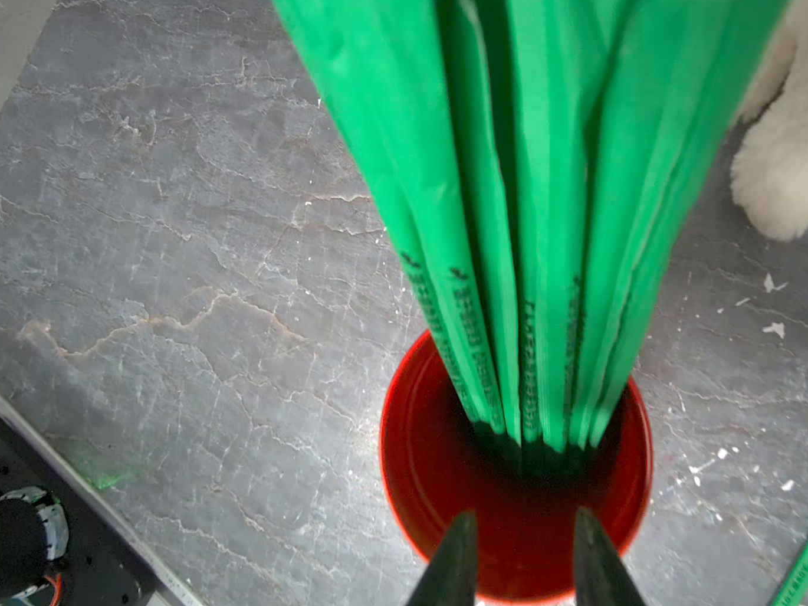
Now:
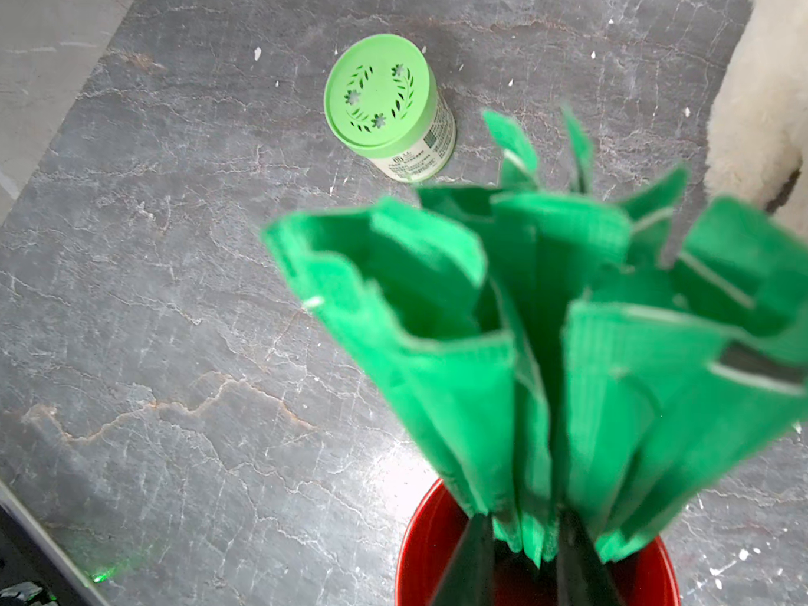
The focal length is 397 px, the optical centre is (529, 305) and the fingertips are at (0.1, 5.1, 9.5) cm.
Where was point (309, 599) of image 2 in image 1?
[304, 500]
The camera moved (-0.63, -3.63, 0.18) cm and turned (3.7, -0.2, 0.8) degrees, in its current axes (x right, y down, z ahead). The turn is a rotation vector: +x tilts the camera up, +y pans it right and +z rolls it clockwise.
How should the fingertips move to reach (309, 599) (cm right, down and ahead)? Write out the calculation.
Same point in image 1: (304, 500)
Lens distortion: small, but non-square pixels can throw off triangulation
Estimated depth: about 25.7 cm
Right of the camera: about -14.3 cm
Down from the camera: about 17.8 cm
Offset = (right, down, depth) - fingertips = (-14.3, 17.8, 25.7) - (0.1, 5.1, 9.5) = (-14.4, 12.7, 16.2) cm
Between the fingers? no
